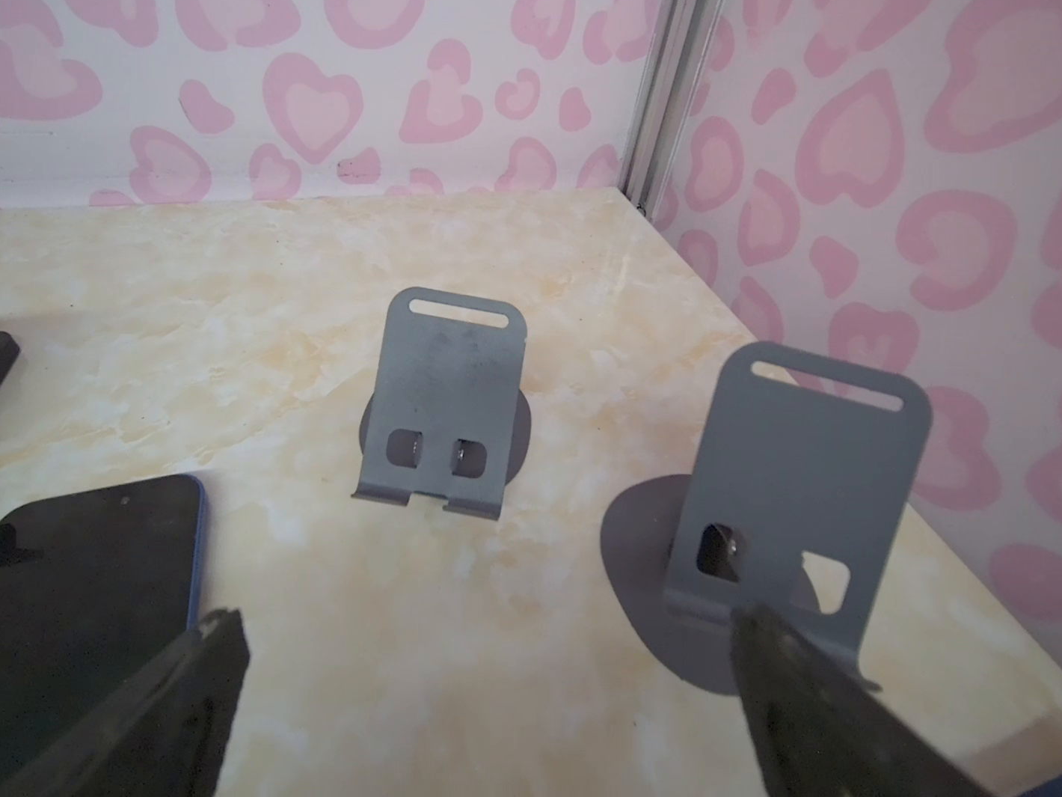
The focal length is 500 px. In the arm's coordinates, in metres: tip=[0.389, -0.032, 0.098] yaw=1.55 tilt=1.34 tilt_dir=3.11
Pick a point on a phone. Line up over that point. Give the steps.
Phone: at (83, 593)
Going straight down, the gripper lands at: (461, 772)
Offset right in the picture ≈ -0.131 m
Offset up in the picture ≈ 0.042 m
Picture right, in the arm's axes = (cos(yaw), sin(yaw)) = (cos(1.55), sin(1.55)) = (0.021, 1.000)
Picture up, in the arm's axes = (-sin(yaw), cos(yaw)) = (-1.000, 0.021)
Move = offset right × picture right + offset up × picture up = -0.131 × (0.021, 1.000) + 0.042 × (-1.000, 0.021) = (-0.045, -0.130) m
Target = tip + move = (0.389, -0.032) + (-0.045, -0.130) = (0.344, -0.162) m
Length of the move = √((-0.045)² + (-0.130)²) = 0.138 m
Lined up to begin with (within 0.02 m)? 0.138 ≥ 0.02, so no
